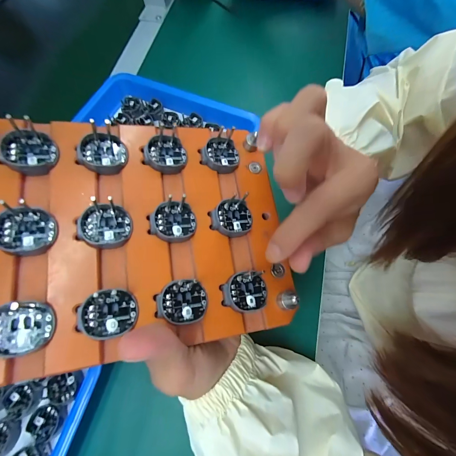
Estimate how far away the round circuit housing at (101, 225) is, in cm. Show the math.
Opposite edges: (76, 225), (132, 225)
Actual span ≈ 3.4 cm
Span in the image = 132 - 76 = 56 px
Focal length ≈ 260 px
Depth = focal length · actual span / span in the image = 260 · 3.4 / 56 = 15.8 cm
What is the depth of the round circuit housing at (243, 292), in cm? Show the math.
Opposite edges: (219, 289), (267, 289)
Actual span ≈ 3.1 cm
Span in the image = 267 - 219 = 48 px
Depth = focal length · actual span / span in the image = 260 · 3.1 / 48 = 16.8 cm
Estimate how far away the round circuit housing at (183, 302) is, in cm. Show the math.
Opposite edges: (153, 298), (207, 298)
Actual span ≈ 3.3 cm
Span in the image = 207 - 153 = 54 px
Depth = focal length · actual span / span in the image = 260 · 3.3 / 54 = 15.9 cm
